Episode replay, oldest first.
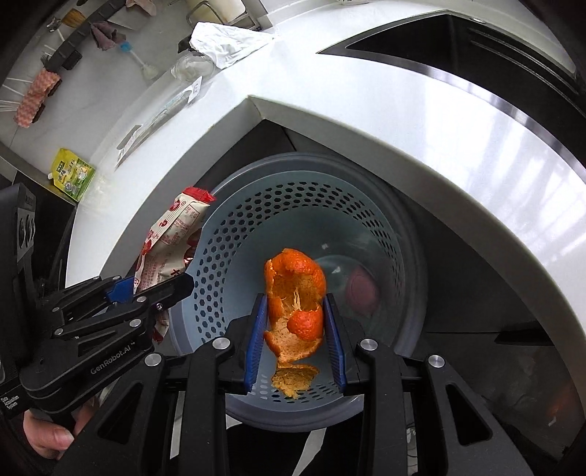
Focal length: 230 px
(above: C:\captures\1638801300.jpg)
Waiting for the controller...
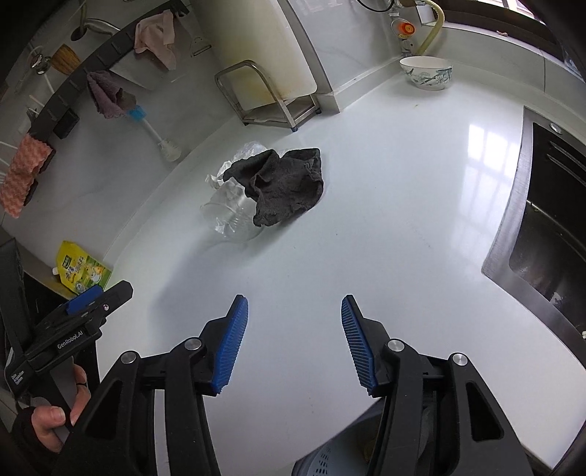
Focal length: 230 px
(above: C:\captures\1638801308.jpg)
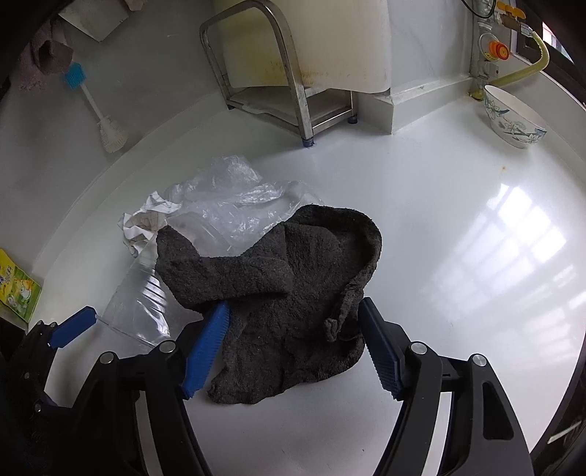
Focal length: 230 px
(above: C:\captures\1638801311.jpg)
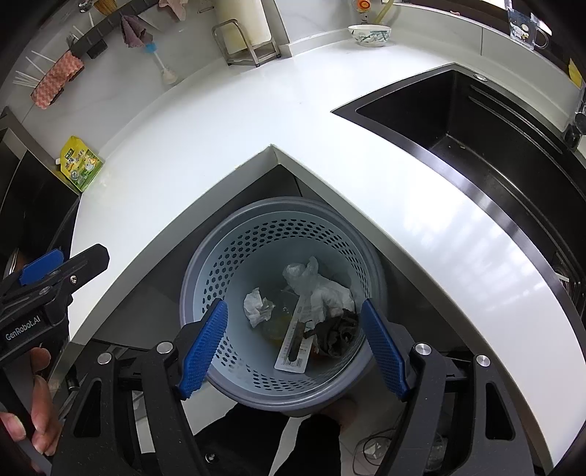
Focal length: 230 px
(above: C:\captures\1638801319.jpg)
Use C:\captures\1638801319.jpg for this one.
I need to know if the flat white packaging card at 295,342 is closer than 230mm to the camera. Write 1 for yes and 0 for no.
0
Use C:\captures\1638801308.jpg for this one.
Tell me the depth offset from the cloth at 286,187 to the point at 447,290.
approximately -111mm
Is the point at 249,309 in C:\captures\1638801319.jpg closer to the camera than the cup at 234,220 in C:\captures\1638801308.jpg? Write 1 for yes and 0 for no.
0
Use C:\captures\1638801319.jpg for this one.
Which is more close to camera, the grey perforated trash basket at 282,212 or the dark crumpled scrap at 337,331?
the grey perforated trash basket
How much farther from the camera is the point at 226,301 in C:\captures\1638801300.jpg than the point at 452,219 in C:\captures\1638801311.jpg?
157mm
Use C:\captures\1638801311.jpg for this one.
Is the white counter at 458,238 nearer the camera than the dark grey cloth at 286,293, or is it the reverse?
the dark grey cloth
